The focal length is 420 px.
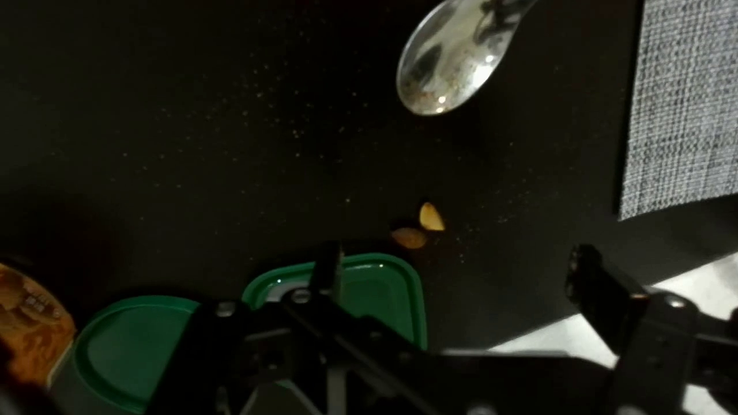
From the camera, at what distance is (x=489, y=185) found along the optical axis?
7.63 inches

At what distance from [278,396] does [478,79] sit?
0.693ft

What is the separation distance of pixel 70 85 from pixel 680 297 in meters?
0.209

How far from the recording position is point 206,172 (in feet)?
0.579

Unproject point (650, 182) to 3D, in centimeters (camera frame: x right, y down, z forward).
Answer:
(13.2, -1.3, 20.1)

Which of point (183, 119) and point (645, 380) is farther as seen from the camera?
point (183, 119)

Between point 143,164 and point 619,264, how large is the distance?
23.8 cm

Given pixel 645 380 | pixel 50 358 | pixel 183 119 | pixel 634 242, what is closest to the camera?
pixel 645 380

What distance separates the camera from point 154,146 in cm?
16.9

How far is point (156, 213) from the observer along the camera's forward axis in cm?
18.5

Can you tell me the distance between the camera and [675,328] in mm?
95

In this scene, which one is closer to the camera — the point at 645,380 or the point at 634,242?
the point at 645,380

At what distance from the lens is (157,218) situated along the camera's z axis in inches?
7.33

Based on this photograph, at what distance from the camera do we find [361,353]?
0.280 ft

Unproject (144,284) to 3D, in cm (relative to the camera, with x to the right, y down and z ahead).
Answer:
(-11.0, 3.6, 20.4)

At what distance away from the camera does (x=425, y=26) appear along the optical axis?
142 mm

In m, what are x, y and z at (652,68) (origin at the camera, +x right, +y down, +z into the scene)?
(0.114, -0.057, 0.172)

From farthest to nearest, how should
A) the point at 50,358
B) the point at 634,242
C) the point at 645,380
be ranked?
1. the point at 634,242
2. the point at 50,358
3. the point at 645,380

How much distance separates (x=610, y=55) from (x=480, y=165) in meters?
0.066

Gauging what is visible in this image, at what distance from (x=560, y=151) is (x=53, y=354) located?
24.4 cm

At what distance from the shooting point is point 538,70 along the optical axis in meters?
0.168

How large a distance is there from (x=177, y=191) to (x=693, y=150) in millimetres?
232

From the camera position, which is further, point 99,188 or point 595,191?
point 595,191
